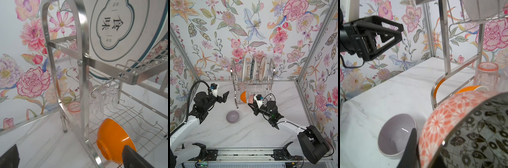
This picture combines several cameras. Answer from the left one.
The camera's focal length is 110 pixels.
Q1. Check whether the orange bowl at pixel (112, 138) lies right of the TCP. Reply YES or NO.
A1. YES

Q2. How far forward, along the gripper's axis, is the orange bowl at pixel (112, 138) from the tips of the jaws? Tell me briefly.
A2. Still 12.1 centimetres.

